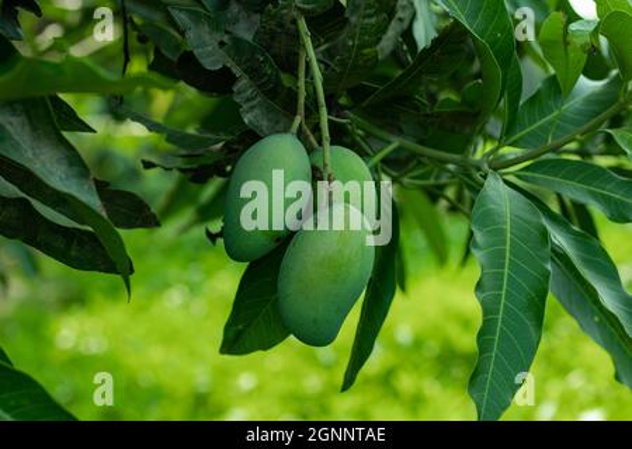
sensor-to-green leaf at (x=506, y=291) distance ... 115.8 centimetres
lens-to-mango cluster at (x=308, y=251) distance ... 106.8 centimetres
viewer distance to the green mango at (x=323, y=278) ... 107.1 centimetres
